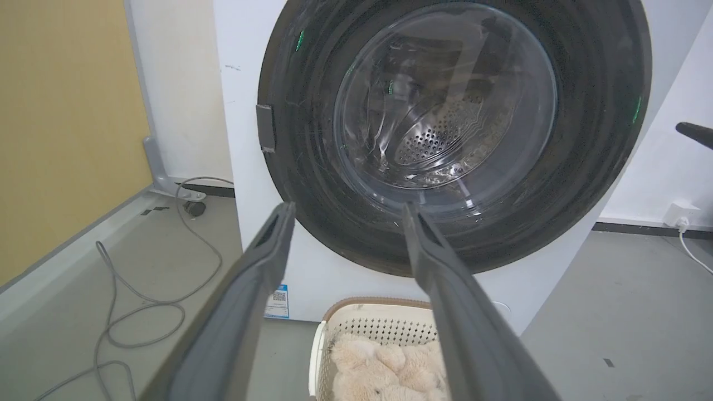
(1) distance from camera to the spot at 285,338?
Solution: About 61.1 cm from the camera.
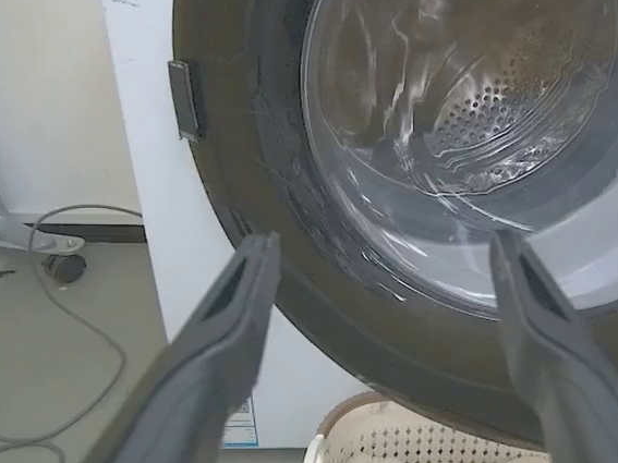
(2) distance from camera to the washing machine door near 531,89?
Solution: About 46.4 cm from the camera.
